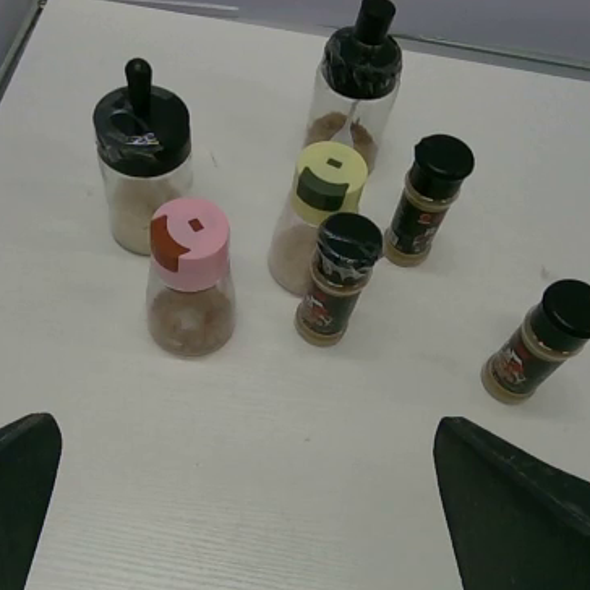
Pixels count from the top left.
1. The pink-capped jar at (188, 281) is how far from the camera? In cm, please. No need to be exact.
37
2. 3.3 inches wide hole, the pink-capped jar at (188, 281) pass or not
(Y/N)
Y.
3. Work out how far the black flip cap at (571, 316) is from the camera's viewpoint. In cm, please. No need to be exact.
36
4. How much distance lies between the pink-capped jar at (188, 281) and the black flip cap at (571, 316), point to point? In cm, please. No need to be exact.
22
